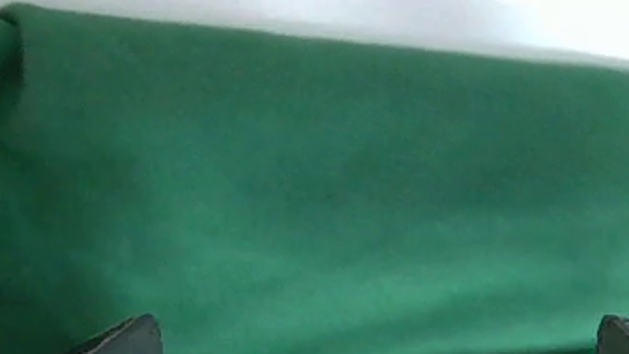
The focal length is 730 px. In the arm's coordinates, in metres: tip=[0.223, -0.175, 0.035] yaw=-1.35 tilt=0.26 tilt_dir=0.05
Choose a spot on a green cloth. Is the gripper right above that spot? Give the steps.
Green cloth: pixel (377, 244)
Spot straight below the gripper: (367, 311)
Gap right in the image: about 0.002 m
Gap up in the image: about 0.018 m
Image right, in the arm's axes = (cos(yaw), sin(yaw)) = (cos(-1.35), sin(-1.35)) = (0.219, -0.976)
Image up, in the arm's axes = (-sin(yaw), cos(yaw)) = (0.976, 0.219)
Move = gap right * image right + gap up * image up = 0.002 * (0.219, -0.976) + 0.018 * (0.976, 0.219) = (0.018, 0.002) m
Target = tip + move = (0.223, -0.175) + (0.018, 0.002) = (0.241, -0.173) m
Length of the move = sqrt(0.018^2 + 0.002^2) = 0.018 m
Lined up (within 0.02 m)? 0.018 < 0.02, so yes
